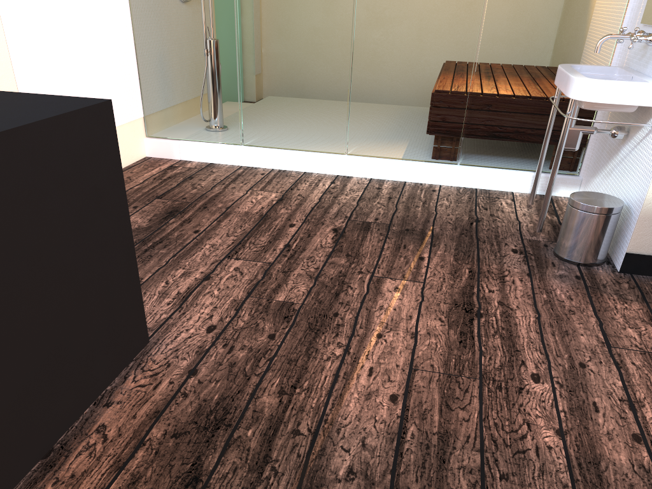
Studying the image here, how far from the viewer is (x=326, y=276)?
7.54 ft

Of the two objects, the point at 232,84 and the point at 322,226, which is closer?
the point at 322,226

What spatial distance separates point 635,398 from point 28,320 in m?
1.65

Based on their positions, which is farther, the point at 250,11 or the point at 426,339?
the point at 250,11

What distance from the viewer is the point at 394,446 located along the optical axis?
1465mm

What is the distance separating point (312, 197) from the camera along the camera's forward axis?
3170mm

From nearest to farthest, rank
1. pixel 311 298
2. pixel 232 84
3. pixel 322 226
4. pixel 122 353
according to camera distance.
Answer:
pixel 122 353, pixel 311 298, pixel 322 226, pixel 232 84

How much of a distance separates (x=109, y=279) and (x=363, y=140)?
223 cm

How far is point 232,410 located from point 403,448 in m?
0.48

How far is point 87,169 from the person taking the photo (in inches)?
54.4

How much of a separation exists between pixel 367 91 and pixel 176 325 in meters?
2.00

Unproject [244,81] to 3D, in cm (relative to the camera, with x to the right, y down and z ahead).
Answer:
(-50, -113, 345)

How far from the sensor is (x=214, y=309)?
80.2 inches

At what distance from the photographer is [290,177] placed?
3.48m

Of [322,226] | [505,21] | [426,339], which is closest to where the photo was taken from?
[426,339]

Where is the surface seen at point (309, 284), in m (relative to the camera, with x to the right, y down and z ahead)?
(-0.06, 0.07, 2.23)

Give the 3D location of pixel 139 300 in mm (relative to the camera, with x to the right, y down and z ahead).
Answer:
(-571, 102, 1730)

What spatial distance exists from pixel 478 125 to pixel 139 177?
2.02 m

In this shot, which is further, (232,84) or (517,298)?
(232,84)

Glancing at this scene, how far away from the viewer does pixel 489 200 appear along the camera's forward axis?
3.22m

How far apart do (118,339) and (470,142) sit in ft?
7.90

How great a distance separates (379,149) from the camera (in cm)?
346

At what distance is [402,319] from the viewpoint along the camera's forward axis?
6.60 ft
